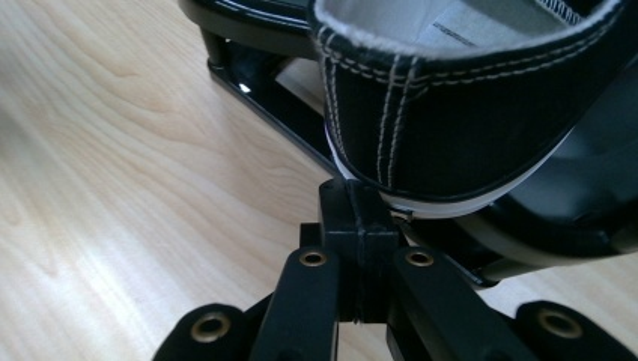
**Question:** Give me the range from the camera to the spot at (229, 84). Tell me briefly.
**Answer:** About 26.1 cm.

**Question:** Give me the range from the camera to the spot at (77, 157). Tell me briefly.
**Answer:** About 24.4 cm.

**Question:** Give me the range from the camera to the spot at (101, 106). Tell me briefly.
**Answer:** About 26.1 cm.

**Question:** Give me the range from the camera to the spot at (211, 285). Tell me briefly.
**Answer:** About 21.3 cm.

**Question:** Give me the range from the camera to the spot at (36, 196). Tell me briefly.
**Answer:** About 23.1 cm.

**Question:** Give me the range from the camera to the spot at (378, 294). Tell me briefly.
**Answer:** About 8.2 cm.

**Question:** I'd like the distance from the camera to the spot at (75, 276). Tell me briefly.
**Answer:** Depth: 21.2 cm.

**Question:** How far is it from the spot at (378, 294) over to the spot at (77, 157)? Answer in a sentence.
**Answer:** The distance is about 25.8 cm.

